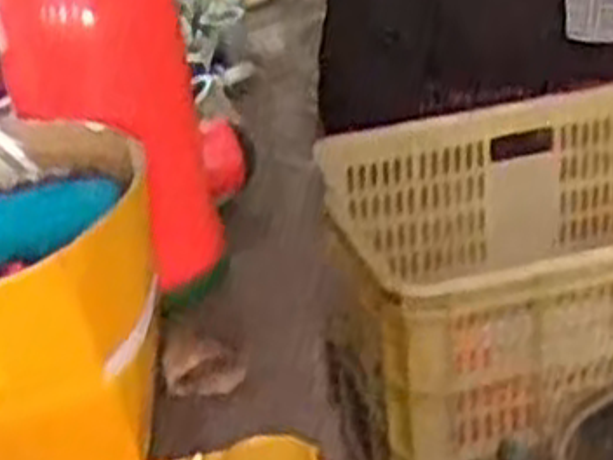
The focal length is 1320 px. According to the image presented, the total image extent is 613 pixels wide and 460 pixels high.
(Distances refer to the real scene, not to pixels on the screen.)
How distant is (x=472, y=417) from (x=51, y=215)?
0.79 m

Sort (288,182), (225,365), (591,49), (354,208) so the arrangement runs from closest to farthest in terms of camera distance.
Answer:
(225,365), (288,182), (354,208), (591,49)

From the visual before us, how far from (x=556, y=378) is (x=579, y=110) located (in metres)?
0.41

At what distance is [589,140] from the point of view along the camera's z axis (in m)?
1.58

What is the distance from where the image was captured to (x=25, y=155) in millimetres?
570

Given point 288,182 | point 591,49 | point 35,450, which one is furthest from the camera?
point 591,49

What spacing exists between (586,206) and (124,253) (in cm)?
120.0

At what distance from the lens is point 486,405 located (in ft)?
4.04

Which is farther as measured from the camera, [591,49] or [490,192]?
[591,49]

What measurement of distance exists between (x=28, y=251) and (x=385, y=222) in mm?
1026

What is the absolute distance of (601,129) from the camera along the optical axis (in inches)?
61.55

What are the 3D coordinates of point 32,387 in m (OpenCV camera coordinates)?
(-0.094, 0.054, 0.455)

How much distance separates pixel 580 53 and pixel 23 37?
135.5cm

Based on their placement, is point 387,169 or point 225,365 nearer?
point 225,365

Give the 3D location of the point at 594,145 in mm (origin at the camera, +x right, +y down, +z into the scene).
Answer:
(349, -102, 1591)

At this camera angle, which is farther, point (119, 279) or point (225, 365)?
point (225, 365)

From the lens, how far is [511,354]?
1.20 m

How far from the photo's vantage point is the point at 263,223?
689 millimetres

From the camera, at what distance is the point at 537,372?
1.24 m

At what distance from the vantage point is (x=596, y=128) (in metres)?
1.56

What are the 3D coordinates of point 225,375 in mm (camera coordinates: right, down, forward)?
(-33, 59, 537)

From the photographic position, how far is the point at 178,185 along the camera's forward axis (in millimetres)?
638

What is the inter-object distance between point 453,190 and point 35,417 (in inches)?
43.92
